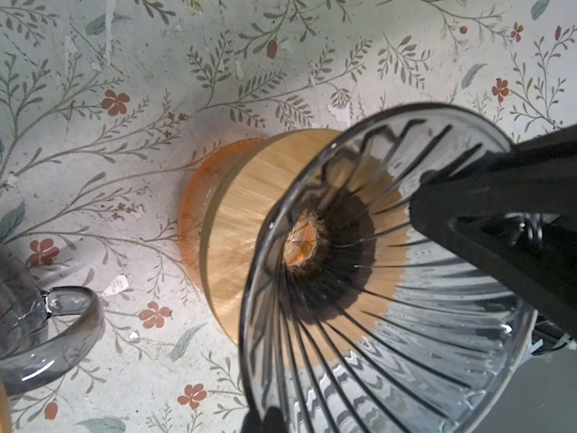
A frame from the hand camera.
Query: How far does point column 533, row 296 lie from the point of view of this shot (centimeters)? Leave out the unit.
Result: 12.6
Query: Which is nearest the camera out of point column 343, row 307 and point column 352, row 113?
Result: point column 343, row 307
Query: Report the depth value at point column 243, row 58. In centimeters, please. Leave out the unit.
Result: 23.4
Query: Please determine how far apart point column 7, row 86 and point column 243, row 58 are. In centimeters, please. Leave out the unit.
Result: 13.0
